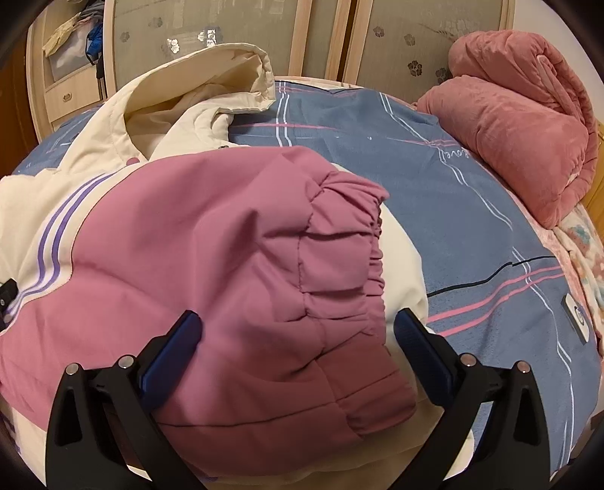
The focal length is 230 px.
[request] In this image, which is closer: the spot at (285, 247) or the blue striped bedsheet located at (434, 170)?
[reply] The spot at (285, 247)
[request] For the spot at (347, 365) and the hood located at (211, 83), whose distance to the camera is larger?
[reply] The hood located at (211, 83)
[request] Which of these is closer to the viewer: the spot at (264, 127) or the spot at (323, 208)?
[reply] The spot at (323, 208)
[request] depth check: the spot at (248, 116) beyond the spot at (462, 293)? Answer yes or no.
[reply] Yes
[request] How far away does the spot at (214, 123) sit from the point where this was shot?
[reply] 23.2 cm
